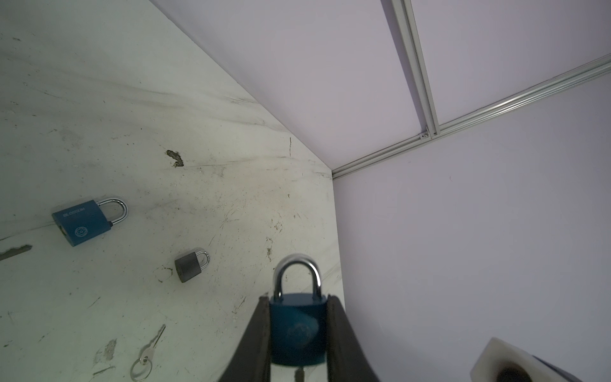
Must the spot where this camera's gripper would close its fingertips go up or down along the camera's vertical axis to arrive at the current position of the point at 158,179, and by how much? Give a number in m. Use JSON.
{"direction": "up", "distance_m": 0.063}

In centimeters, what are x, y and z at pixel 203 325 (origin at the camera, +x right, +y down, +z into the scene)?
(-14.3, 19.1, 31.9)

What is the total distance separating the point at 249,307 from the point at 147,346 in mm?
165

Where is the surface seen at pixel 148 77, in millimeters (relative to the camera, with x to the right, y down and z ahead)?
(-255, -174, 360)

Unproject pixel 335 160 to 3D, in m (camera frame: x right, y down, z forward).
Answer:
(0.145, -0.106, 0.891)

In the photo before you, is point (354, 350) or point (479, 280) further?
point (479, 280)

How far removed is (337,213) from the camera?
2.903 ft

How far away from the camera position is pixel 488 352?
11.5 cm

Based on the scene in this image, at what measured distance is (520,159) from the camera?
592mm

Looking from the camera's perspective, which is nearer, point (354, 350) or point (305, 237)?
point (354, 350)

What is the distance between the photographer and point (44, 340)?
0.20 metres

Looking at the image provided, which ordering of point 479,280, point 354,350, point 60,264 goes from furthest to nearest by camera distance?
point 479,280 → point 60,264 → point 354,350

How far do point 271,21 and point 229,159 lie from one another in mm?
294

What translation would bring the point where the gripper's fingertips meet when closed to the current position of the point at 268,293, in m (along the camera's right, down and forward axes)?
(-0.063, 0.148, 0.343)

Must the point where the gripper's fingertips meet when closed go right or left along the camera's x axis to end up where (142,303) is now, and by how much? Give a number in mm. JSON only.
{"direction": "left", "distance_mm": 196}

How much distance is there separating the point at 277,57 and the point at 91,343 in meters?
0.57

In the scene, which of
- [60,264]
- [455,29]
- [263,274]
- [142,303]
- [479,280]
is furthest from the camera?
[479,280]

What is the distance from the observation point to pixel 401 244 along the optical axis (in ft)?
2.31

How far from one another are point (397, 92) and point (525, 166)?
39.0cm

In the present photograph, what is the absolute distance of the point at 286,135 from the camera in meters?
0.68

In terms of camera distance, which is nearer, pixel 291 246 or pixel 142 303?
pixel 142 303

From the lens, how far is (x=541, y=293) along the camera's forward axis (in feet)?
1.62

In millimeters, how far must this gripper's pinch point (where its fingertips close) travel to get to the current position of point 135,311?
275

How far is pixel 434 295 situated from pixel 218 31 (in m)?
0.84

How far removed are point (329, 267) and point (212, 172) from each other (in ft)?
1.44

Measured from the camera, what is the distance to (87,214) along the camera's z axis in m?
0.24

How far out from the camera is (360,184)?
0.87 m
